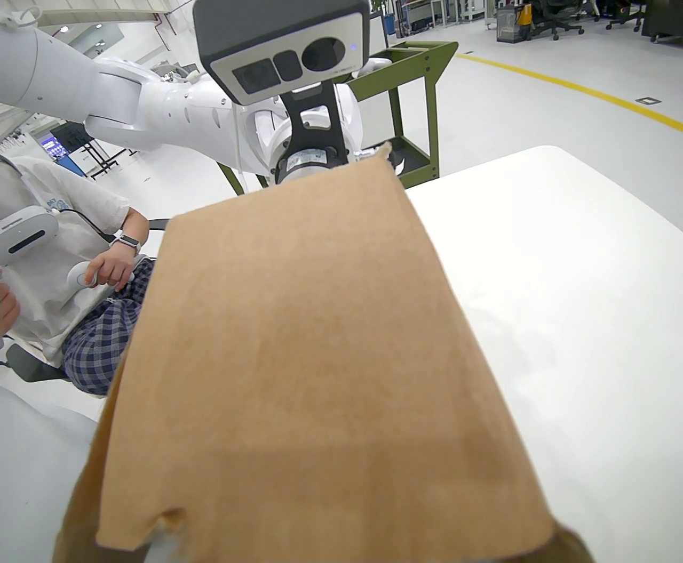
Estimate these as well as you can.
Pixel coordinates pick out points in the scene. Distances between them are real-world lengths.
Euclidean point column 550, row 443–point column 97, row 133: 632 mm
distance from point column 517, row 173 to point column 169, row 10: 6665 mm
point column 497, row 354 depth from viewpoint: 278 mm
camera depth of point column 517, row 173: 449 mm
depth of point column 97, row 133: 325 mm
